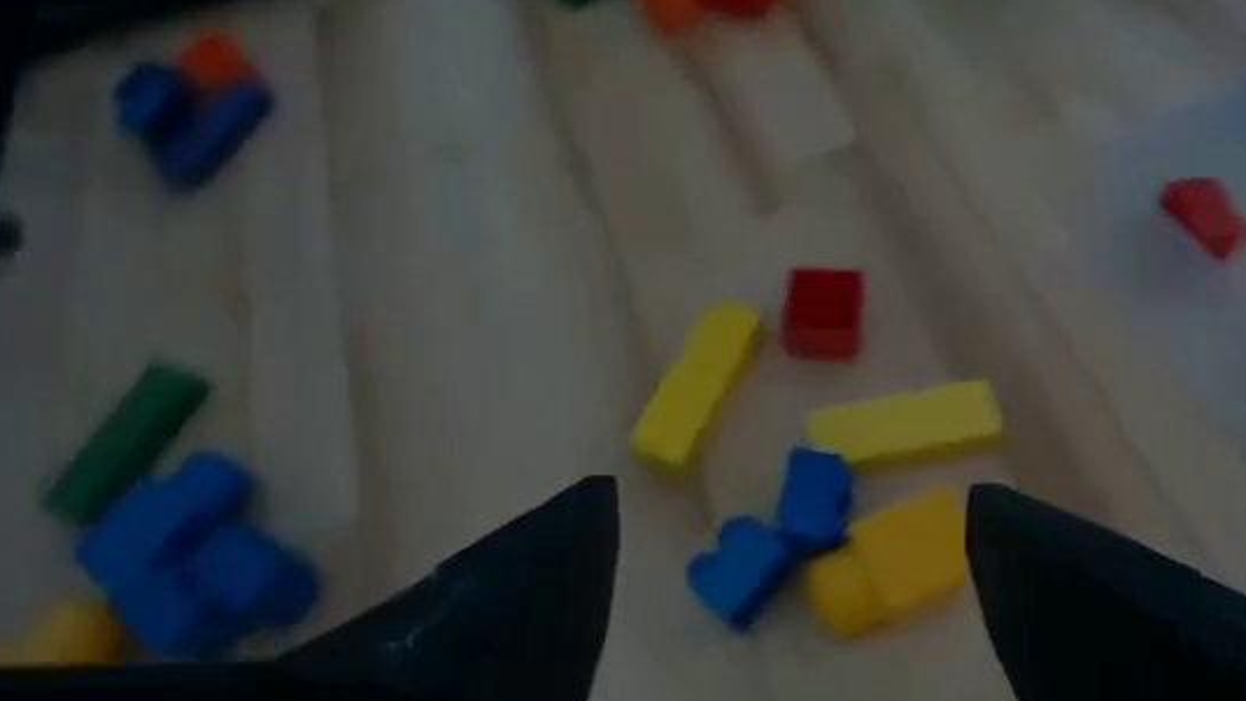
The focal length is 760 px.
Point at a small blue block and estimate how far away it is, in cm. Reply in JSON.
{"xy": [243, 571], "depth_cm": 27.5}
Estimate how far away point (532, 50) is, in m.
0.447
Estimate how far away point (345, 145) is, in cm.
42.6
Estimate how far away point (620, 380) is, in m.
0.333
